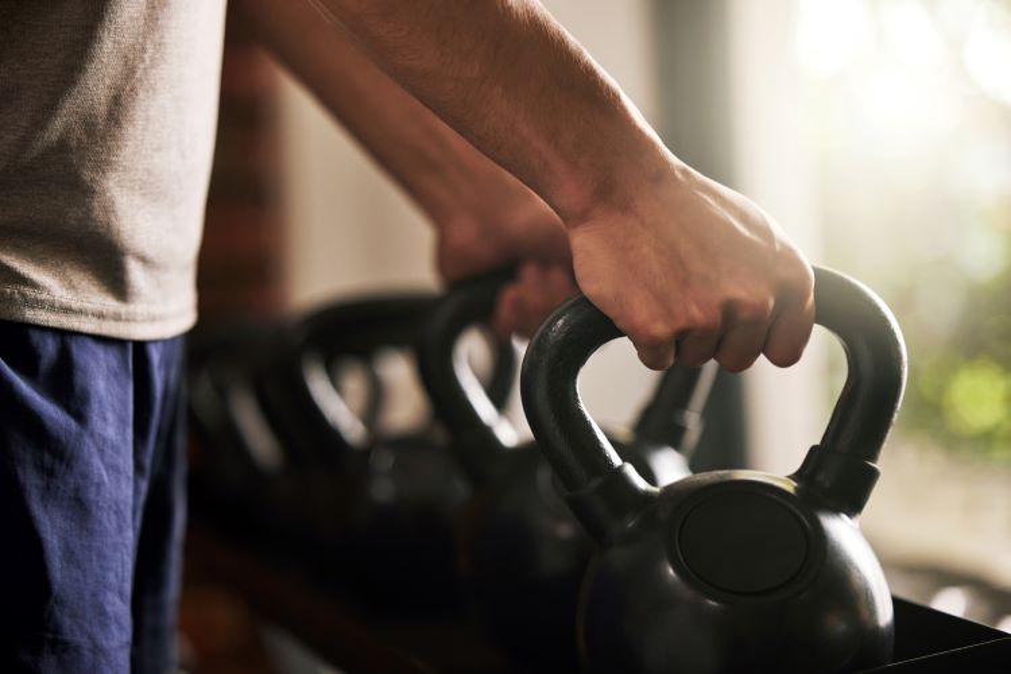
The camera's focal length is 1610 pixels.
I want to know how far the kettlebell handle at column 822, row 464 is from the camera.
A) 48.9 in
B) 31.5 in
B
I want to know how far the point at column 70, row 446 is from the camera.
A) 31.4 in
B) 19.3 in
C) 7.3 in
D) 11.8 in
A
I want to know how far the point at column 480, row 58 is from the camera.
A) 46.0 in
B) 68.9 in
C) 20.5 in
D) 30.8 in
D
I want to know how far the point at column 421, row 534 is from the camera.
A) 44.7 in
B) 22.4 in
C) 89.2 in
A
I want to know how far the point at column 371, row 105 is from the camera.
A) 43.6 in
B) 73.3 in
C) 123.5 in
A
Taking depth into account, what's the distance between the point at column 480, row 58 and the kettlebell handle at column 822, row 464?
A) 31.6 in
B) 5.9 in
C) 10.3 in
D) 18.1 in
C
